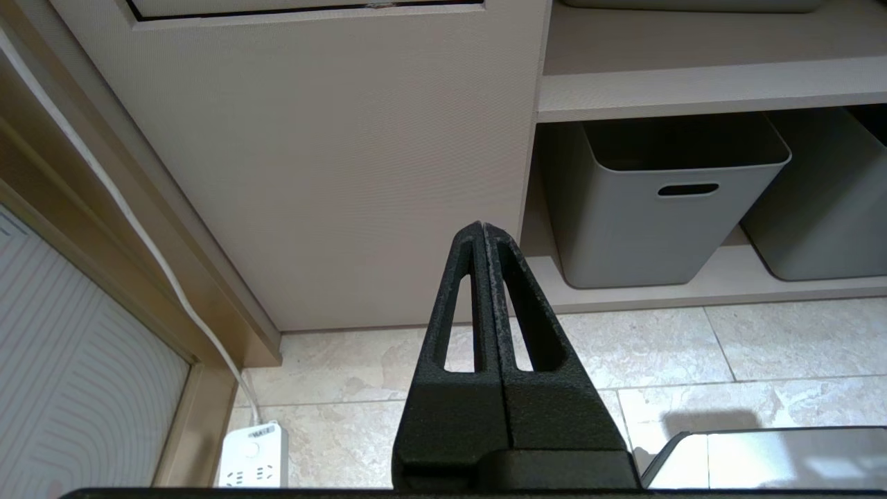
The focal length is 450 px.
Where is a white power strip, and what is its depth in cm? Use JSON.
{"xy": [253, 463], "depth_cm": 67.0}
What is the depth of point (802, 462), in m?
0.457
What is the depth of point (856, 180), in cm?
62.6
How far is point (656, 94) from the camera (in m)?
0.498
